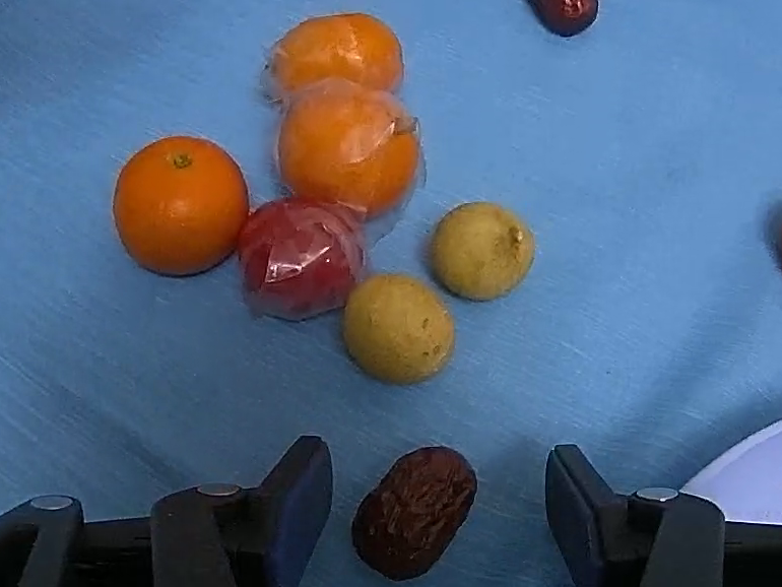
### To bring the orange at (183, 193) into the middle of the view after focusing on the red fruit at (302, 253), should I tell the operator to pan right or left?
Left

### Which way in the image would the red fruit at (302, 253) need to slide to cover the orange at (183, 193), right or left?
Left

